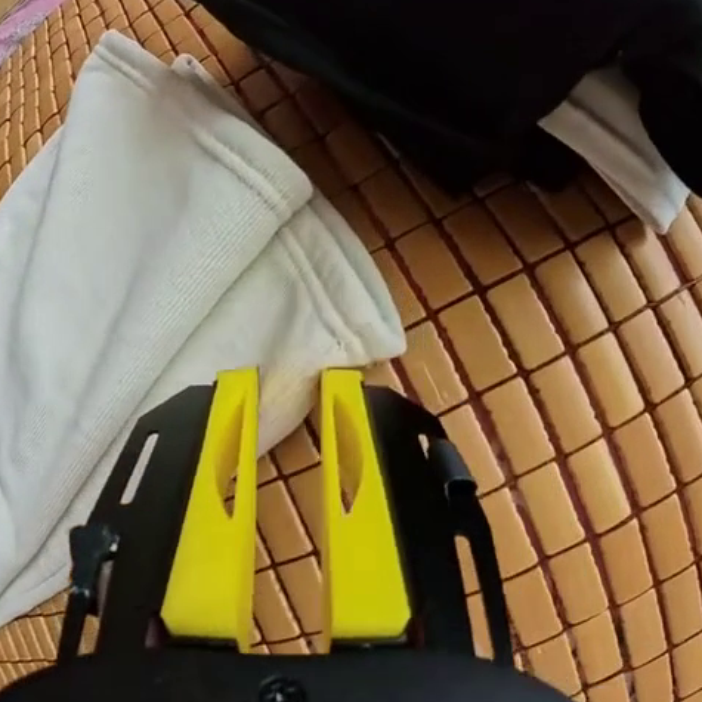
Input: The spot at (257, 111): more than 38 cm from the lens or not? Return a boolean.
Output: False
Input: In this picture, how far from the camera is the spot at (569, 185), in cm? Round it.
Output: ~18 cm
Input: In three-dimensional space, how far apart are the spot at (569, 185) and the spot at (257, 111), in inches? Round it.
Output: ~7 in
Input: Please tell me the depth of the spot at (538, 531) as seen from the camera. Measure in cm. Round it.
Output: ~17 cm
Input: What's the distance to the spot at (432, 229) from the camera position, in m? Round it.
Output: ~0.19 m
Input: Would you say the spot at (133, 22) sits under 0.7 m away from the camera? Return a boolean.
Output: True
